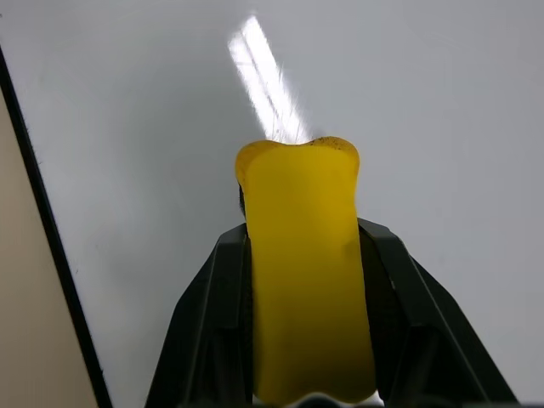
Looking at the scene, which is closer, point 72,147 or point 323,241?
point 323,241

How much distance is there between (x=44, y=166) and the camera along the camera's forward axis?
0.400ft

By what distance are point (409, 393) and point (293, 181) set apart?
5.1cm

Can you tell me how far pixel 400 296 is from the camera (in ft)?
0.21

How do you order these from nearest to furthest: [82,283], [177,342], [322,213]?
[177,342], [322,213], [82,283]

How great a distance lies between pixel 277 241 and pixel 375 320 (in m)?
0.03

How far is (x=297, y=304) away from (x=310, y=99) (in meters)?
0.09

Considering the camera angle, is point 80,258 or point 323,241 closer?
point 323,241

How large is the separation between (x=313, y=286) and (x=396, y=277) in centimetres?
1.8

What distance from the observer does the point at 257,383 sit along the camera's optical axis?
0.07 meters

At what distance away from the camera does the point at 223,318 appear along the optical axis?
6.1 cm

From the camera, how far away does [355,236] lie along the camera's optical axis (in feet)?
0.27

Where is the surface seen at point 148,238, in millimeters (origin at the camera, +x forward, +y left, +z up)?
(120, 43, -12)

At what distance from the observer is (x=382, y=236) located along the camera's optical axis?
0.08m

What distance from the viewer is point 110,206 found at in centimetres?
12.1

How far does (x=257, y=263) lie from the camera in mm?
76

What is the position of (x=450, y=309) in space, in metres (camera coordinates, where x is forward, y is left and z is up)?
(0.063, -0.035, -0.020)

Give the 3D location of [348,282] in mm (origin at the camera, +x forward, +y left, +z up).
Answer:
(76, -18, -18)

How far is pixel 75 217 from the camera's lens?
0.395 feet

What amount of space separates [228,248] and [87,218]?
2.78 inches

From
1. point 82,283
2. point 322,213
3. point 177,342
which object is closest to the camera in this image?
point 177,342

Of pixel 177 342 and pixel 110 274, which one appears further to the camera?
pixel 110 274

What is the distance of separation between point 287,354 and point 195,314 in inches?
0.87
